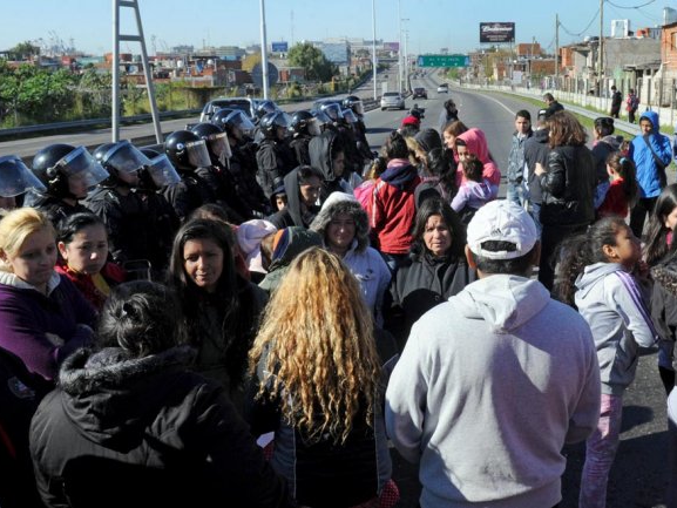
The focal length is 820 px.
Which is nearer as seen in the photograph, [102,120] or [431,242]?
[431,242]

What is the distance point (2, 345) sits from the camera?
3.26m

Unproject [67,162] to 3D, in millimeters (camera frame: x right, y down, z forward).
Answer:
(-1770, -598, 5318)

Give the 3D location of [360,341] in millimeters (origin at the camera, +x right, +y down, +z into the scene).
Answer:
(76, 299, 2766)

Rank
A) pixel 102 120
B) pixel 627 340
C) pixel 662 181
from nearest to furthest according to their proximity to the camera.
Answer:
pixel 627 340 < pixel 662 181 < pixel 102 120

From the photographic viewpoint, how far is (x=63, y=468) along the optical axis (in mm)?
2212

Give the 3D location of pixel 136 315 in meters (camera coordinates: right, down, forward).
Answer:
(-0.56, 0.17, 2.27)

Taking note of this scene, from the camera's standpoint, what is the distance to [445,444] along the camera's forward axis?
263cm

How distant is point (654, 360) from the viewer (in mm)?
6286

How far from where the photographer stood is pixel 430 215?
4.69m

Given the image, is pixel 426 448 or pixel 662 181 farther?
pixel 662 181

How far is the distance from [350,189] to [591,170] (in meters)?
2.62

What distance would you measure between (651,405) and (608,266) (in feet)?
6.74

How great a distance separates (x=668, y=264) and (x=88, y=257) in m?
2.73

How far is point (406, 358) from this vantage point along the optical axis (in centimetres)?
263

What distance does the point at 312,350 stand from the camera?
2705 millimetres

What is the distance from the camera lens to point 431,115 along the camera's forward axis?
4530 cm

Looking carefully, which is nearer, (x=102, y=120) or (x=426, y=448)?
(x=426, y=448)

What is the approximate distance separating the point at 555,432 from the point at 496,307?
51cm

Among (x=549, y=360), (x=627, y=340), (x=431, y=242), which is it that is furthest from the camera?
(x=431, y=242)

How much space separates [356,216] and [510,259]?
2.12m

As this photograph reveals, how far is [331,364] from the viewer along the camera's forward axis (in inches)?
107

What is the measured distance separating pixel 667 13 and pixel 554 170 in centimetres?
6915
